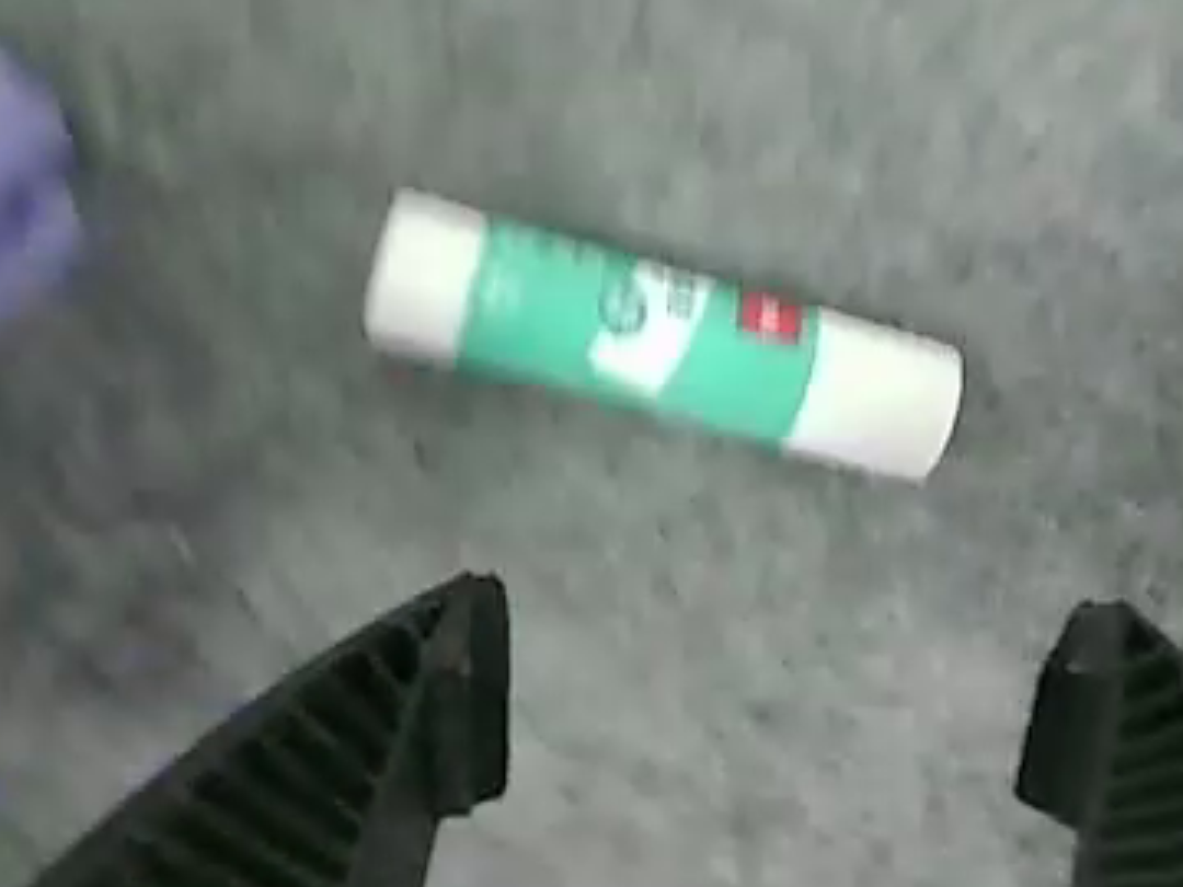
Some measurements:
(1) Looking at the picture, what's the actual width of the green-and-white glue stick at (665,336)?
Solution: 2 centimeters
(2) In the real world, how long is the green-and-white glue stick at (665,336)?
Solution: 9 centimeters
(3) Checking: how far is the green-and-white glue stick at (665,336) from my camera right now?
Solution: 21 centimeters
